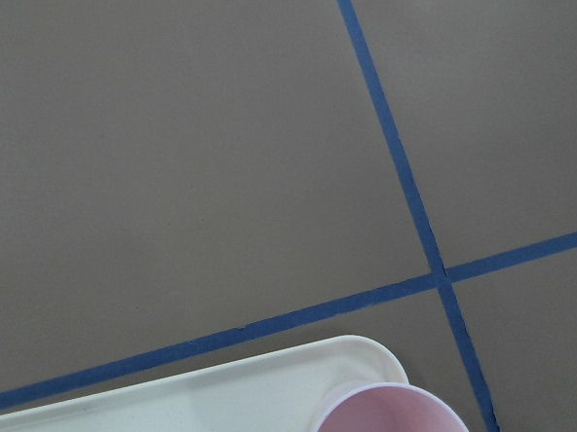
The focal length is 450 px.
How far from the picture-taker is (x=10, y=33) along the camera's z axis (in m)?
0.334

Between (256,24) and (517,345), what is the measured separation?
28.5 centimetres

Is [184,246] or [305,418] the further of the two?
[184,246]

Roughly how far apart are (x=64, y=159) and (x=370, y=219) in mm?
215

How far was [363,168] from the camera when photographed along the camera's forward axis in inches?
12.35

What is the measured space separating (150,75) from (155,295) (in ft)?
0.520

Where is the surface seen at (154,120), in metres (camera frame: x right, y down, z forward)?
(-0.095, -0.068, 0.320)

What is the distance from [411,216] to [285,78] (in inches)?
5.26

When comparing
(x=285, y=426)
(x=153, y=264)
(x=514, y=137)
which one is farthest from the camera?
(x=514, y=137)

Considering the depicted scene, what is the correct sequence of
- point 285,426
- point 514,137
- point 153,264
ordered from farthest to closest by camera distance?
point 514,137 → point 153,264 → point 285,426

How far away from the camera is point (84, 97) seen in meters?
0.323

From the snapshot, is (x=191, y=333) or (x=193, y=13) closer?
(x=191, y=333)

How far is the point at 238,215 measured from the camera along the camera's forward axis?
1.002 feet

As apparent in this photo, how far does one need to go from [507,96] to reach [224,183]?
21.1 cm

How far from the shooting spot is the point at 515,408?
0.281 metres

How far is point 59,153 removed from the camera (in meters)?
0.314

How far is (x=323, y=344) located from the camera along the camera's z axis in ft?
0.915

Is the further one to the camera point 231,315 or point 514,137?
point 514,137

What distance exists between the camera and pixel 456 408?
282 mm

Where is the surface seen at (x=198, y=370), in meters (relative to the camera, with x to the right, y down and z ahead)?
(-0.055, 0.094, 0.275)

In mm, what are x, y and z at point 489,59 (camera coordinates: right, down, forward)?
(147, -115, 333)

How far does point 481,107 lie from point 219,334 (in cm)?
24.0

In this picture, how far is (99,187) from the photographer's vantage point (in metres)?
0.309
